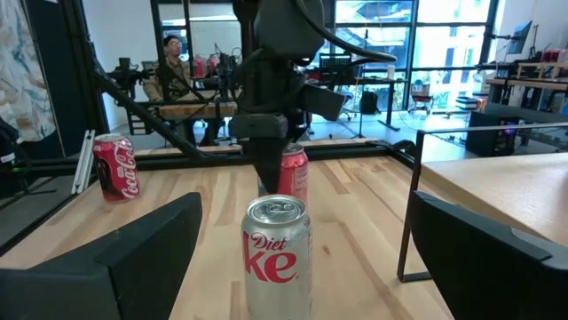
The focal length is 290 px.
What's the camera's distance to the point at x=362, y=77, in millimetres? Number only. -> 3628
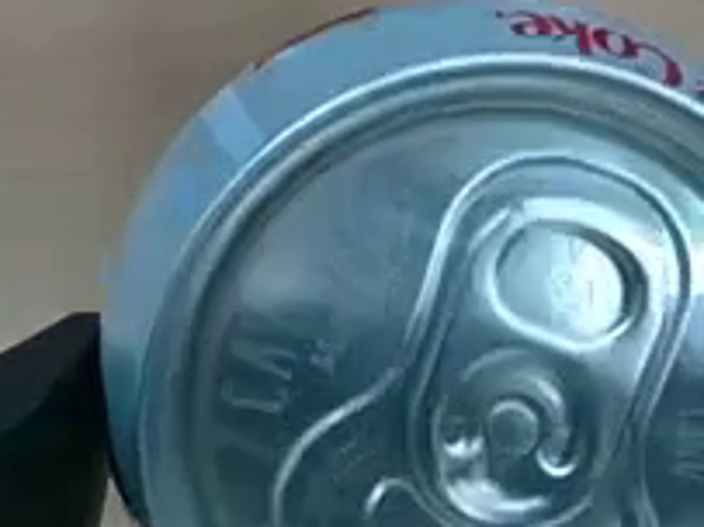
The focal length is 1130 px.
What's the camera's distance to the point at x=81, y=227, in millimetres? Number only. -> 203
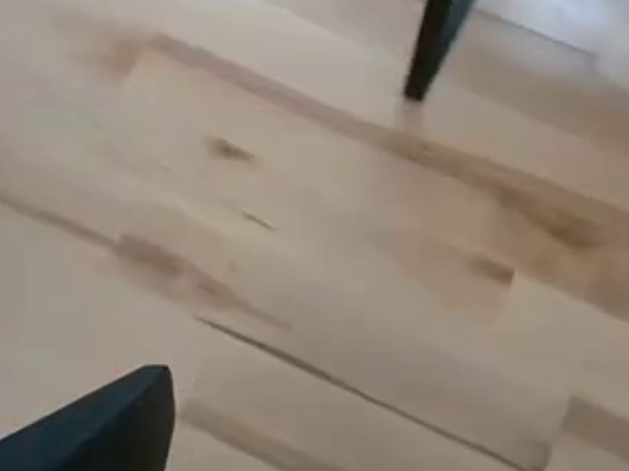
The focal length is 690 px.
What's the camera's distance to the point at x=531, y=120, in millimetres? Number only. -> 368
